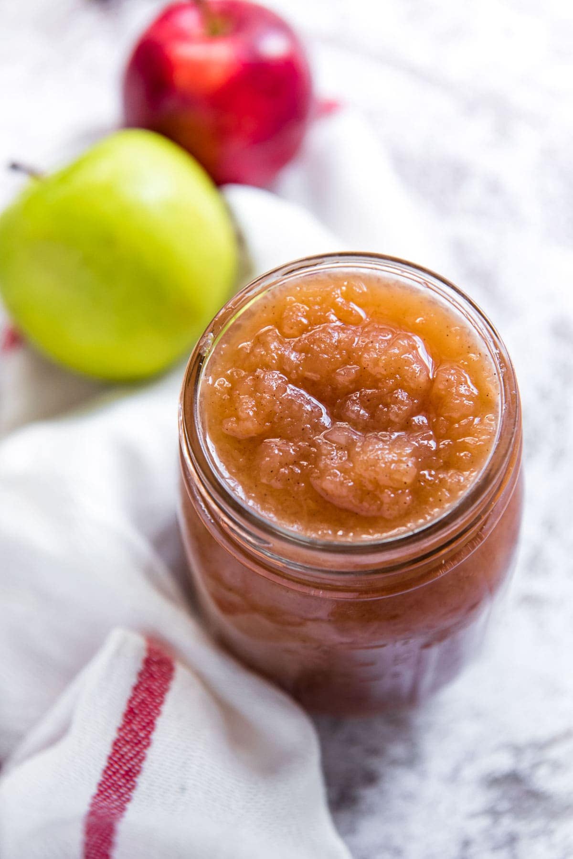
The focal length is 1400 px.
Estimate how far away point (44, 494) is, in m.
0.43
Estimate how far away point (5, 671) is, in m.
0.42
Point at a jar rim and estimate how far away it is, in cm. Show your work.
Position in the image: (372, 545)
Endpoints: (181, 440), (519, 406)
Apparent size = √((519 - 181)² + (440 - 406)²) = 340 px
True size ≈ 8.1 cm
Distance from the camera = focal length × true size / apparent size = 1400 × 8.1 / 340 = 33.4 cm
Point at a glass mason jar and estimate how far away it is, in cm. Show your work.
Position in the image: (350, 586)
Endpoints: (350, 710), (354, 253)
Apparent size = √((354 - 350)² + (710 - 253)²) = 457 px
True size ≈ 11.4 cm
Distance from the camera = focal length × true size / apparent size = 1400 × 11.4 / 457 = 34.9 cm
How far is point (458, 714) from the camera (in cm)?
42.6
